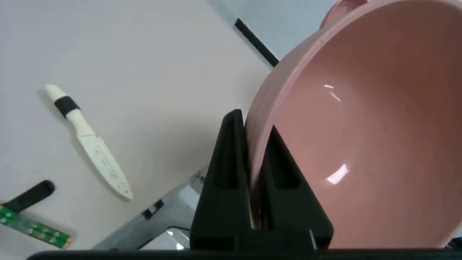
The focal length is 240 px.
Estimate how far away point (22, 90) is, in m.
0.332
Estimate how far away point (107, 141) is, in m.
0.353
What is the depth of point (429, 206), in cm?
14.7
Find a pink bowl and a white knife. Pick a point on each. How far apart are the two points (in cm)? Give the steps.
Pink bowl: pixel (358, 97), depth ≈ 15.7 cm
White knife: pixel (94, 144), depth ≈ 33.1 cm
Gap across the image ≈ 27.8 cm
Depth gap = 33.1 - 15.7 = 17.4 cm
Total distance = √(gap across the image² + depth gap²) = √(27.8² + 17.4²) = 32.8 cm
